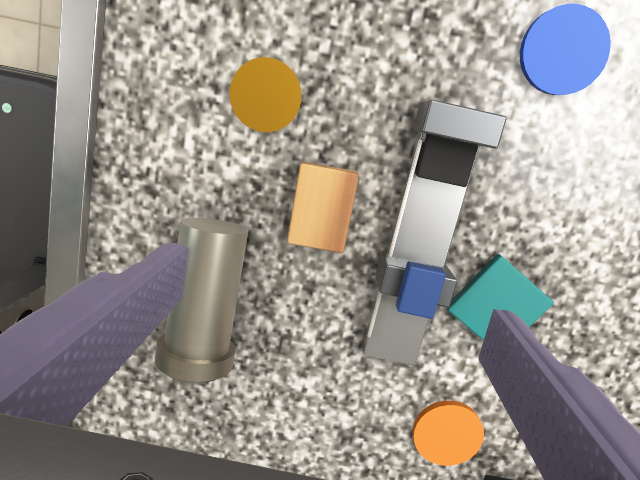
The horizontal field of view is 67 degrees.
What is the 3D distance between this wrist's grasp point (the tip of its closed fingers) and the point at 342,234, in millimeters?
212

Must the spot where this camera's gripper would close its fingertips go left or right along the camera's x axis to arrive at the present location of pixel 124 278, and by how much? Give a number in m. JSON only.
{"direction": "left", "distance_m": 0.070}

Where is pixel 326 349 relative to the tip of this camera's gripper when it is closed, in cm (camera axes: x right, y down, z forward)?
(0.0, 7.8, 25.8)

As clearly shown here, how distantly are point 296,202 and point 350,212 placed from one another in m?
0.046

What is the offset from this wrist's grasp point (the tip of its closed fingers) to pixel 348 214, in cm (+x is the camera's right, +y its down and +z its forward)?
(1.7, -4.8, 20.5)

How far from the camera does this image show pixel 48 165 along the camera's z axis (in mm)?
1061

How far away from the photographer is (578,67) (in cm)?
38.9

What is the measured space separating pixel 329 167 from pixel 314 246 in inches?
2.69

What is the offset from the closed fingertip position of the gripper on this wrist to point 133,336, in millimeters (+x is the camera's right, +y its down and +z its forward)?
(-67, 4, -48)

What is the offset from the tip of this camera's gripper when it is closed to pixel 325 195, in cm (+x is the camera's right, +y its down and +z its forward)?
(-0.2, -6.4, 20.1)

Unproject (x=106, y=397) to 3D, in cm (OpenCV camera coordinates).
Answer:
(-21.2, 15.6, 48.4)

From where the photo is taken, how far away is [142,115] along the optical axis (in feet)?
1.360

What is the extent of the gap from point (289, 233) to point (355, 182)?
71 mm

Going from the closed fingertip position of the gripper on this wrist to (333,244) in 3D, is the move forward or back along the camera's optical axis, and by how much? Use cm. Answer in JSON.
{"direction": "forward", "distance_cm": 21.1}

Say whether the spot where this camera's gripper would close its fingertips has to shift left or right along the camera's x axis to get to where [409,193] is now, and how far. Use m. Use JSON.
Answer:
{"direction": "right", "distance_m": 0.069}

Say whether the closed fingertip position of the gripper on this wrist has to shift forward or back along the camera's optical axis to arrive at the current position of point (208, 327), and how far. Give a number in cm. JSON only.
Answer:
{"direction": "forward", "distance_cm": 19.3}

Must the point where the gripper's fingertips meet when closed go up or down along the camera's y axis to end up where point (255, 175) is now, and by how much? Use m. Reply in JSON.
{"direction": "up", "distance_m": 0.083}

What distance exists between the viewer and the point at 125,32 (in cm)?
39.8

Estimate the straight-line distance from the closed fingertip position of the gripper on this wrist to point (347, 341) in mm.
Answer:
266

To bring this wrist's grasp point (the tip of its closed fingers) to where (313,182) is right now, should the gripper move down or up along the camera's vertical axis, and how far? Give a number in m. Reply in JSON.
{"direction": "up", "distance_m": 0.075}
